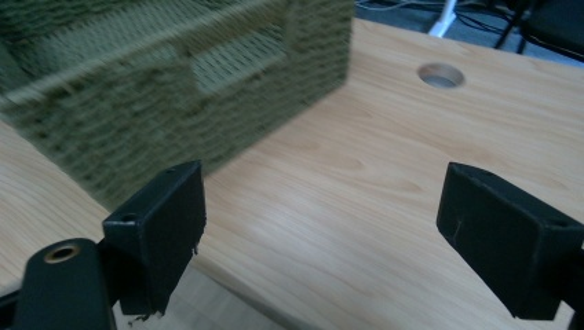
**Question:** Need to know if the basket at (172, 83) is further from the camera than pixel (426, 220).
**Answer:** No.

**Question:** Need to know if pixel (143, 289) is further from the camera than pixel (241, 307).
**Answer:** No.

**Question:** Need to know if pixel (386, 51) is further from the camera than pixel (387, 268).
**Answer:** Yes.

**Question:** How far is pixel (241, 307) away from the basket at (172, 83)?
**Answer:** 14.4 centimeters.

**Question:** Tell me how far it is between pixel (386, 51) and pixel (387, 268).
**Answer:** 26.6 centimeters.

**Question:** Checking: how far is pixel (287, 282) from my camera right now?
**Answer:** 19.4 centimeters.

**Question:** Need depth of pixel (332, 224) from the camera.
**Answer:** 21.7 centimeters.

